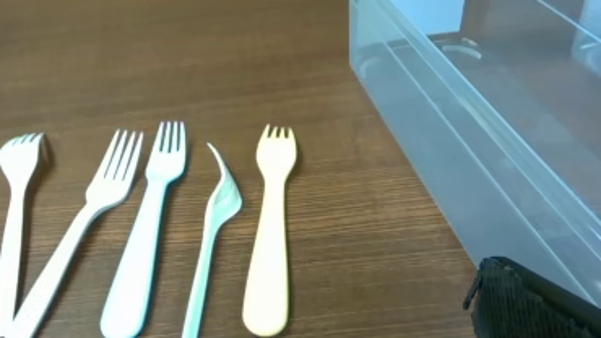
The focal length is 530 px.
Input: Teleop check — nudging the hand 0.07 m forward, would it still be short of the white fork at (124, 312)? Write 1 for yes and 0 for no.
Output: 1
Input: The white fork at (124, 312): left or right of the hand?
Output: left
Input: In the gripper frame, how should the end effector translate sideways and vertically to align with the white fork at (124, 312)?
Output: left by 0.052 m, down by 0.144 m
